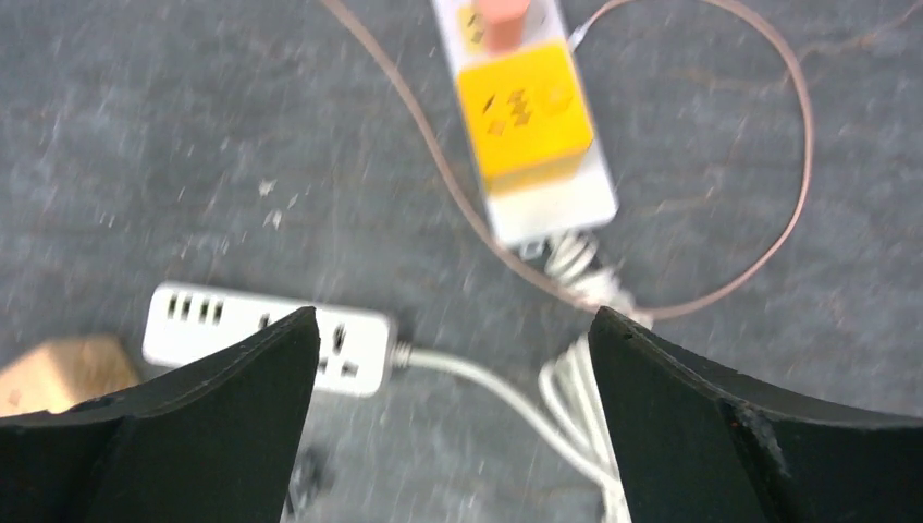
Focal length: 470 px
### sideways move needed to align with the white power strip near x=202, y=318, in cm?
16.3 cm left, roughly.

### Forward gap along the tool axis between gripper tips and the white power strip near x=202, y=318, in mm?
81 mm ahead.

